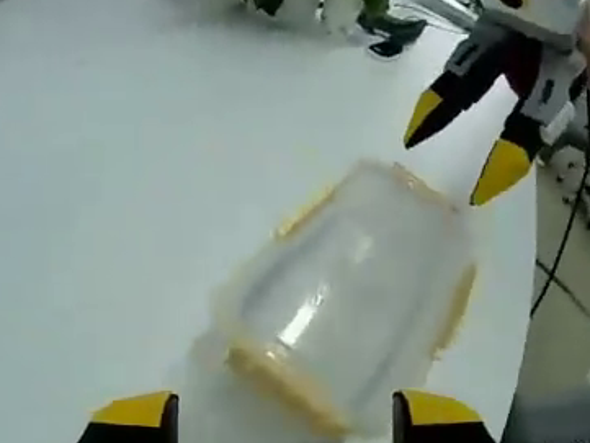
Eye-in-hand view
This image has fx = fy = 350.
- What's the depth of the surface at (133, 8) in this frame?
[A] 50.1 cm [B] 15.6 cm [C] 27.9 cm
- [A] 50.1 cm
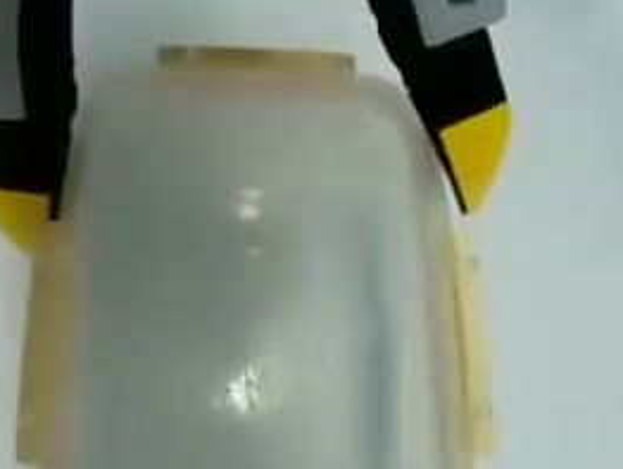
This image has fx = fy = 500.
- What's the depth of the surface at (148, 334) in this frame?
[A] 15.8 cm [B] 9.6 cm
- [A] 15.8 cm
